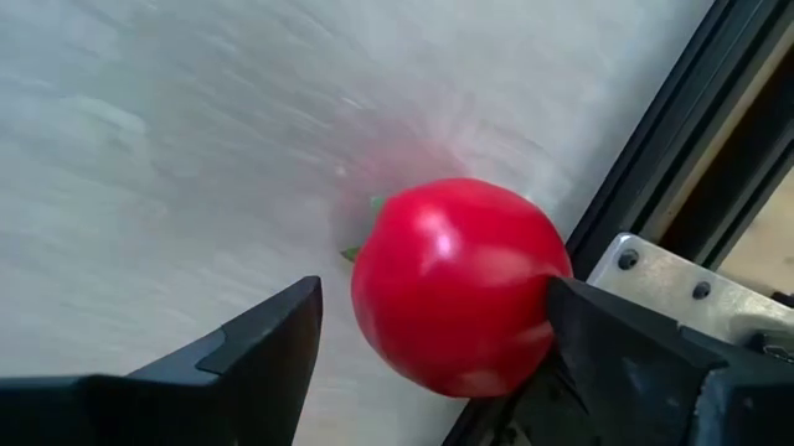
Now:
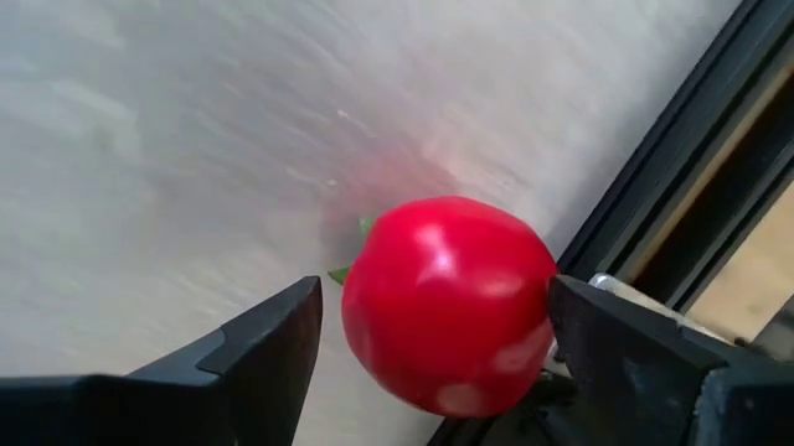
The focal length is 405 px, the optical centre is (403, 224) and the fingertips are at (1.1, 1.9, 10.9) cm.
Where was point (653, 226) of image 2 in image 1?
[674, 182]
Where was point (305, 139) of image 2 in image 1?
[313, 128]
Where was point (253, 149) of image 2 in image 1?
[261, 142]
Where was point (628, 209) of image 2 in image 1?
[649, 164]
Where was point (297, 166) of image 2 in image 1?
[306, 156]
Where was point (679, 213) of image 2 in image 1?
[700, 168]
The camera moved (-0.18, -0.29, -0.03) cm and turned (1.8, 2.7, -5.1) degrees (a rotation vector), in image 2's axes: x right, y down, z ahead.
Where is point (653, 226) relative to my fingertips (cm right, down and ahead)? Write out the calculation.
In image 1: (674, 182)
Lens distortion: small
With the camera's turn undone = (674, 182) rotated by (-1.8, -2.7, 5.1) degrees = (649, 218)
Parallax in y = 218 - 226 = -8 px, too small to triangulate
Depth: about 18.2 cm
Right of the camera: about 11.4 cm
Down from the camera: about 0.1 cm
Offset = (right, down, depth) - fingertips = (11.4, 0.1, 18.2) - (1.1, 1.9, 10.9) = (10.3, -1.8, 7.3) cm
Would the fingertips close on that exact spot? no
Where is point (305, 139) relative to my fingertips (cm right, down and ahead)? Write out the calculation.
In image 1: (313, 128)
Lens distortion: small
With the camera's turn undone = (313, 128) rotated by (-1.8, -2.7, 5.1) degrees = (302, 132)
Parallax in y = 132 - 139 = -7 px, too small to triangulate
Depth: about 13.9 cm
Right of the camera = (x - centre x) * depth / focal length = (305 - 403) * 13.9 / 405 = -3.4 cm
Down from the camera = (y - centre y) * depth / focal length = (139 - 224) * 13.9 / 405 = -2.9 cm
Offset = (right, down, depth) - fingertips = (-3.4, -2.9, 13.9) - (1.1, 1.9, 10.9) = (-4.5, -4.8, 3.0) cm
Would the fingertips close on that exact spot? no
